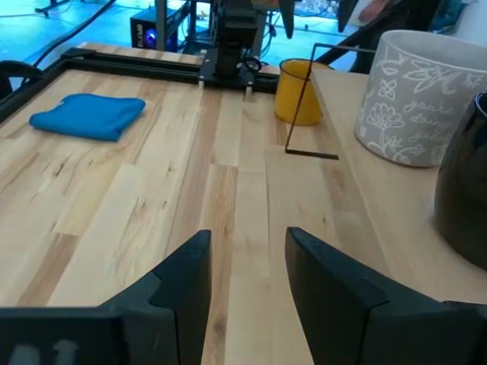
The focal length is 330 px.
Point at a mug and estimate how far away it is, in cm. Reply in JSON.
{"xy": [431, 71], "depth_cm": 24.6}
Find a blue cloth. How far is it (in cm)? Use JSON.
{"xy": [90, 116], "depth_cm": 56.7}
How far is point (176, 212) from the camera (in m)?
0.430
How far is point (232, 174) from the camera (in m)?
0.505
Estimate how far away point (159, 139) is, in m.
0.559
